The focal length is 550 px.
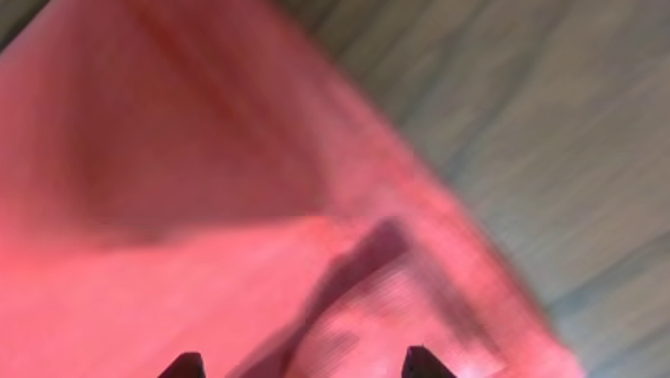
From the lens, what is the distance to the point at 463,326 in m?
0.140

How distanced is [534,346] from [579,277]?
22 millimetres

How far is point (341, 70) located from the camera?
0.132m

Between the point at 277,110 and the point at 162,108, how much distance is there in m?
0.027

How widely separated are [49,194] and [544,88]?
12.3cm

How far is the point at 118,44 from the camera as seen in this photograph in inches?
4.87

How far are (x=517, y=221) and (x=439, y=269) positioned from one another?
0.080ft

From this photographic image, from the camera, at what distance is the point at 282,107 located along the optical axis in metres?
0.130

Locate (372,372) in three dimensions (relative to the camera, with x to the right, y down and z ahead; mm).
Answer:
(9, 45, 135)

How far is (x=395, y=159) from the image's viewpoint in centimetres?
13.6

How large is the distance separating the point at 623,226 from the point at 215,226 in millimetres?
106

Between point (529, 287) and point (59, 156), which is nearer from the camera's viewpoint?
point (59, 156)

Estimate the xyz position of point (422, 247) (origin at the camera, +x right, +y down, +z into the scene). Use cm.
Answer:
(2.2, 1.5, 13.8)

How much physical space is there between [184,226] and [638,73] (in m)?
0.118

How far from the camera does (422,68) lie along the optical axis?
0.439 ft

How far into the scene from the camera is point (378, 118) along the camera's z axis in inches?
5.28

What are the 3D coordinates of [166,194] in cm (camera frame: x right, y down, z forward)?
(-4.1, 0.1, 13.0)

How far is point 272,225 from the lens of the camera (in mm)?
133

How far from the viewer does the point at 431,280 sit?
0.138 meters
